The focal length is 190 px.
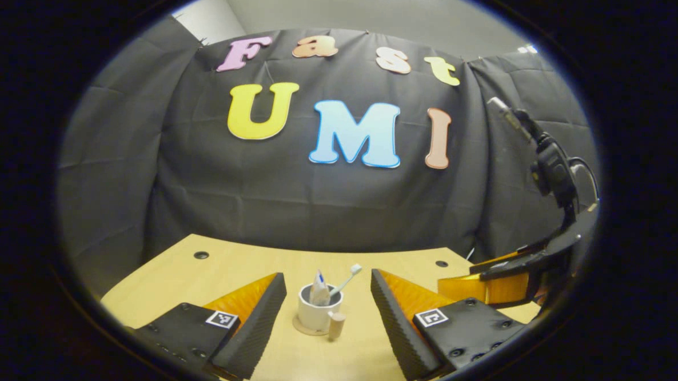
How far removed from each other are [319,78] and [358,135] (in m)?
0.421

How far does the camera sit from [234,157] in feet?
2.492

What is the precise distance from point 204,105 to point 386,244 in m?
1.319

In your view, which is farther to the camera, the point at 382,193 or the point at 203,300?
the point at 382,193

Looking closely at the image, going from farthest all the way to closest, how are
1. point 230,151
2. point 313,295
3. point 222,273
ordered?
point 230,151
point 222,273
point 313,295

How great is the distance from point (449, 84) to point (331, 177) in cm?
102.4

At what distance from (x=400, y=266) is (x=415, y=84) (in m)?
1.052

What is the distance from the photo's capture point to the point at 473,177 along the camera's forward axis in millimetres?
857

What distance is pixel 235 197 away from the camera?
2.525ft

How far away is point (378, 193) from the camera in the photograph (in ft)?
2.726

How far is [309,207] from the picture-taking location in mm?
811

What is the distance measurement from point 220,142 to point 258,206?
16.69 inches

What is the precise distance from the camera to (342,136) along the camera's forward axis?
2.646ft

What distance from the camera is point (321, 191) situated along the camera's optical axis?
2.663ft

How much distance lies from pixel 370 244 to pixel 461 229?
0.569 m

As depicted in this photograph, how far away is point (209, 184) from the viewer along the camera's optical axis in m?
0.747

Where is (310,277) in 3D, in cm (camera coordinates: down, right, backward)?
(32.0, -9.0, -52.6)

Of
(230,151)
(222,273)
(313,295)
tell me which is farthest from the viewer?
(230,151)

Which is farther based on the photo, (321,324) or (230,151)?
(230,151)

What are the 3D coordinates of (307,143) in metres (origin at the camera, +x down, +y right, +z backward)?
(-0.245, -0.140, -0.796)

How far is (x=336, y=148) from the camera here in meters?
0.807

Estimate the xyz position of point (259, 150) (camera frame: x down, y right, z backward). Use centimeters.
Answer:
(-21.3, -36.6, -77.5)

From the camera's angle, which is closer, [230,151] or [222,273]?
[222,273]
